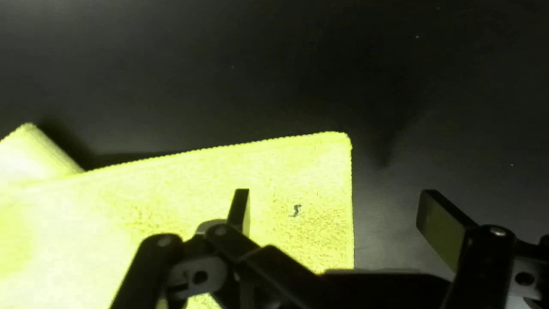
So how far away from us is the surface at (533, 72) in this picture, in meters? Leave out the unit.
0.169

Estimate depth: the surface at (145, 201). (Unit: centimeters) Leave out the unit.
18.6

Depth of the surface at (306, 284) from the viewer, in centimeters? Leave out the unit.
8.2

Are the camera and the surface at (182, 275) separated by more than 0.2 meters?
No.

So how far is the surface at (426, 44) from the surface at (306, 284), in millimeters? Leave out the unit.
143

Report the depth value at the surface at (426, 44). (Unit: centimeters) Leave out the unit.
16.5

